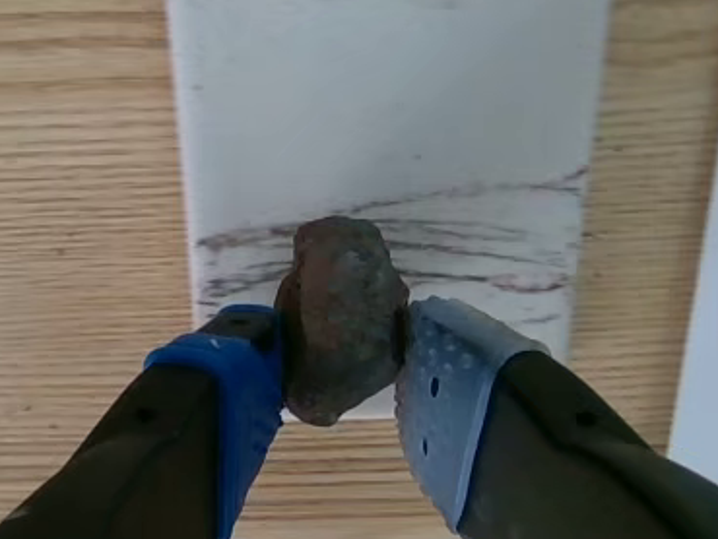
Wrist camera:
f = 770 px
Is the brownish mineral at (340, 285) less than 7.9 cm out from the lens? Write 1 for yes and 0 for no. 0
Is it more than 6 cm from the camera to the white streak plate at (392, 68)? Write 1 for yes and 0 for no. 1
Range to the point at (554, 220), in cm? 11.9 cm
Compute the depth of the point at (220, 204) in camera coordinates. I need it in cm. 11.4 cm
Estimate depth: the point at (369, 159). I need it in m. 0.113 m
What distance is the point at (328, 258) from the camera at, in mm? 124 mm
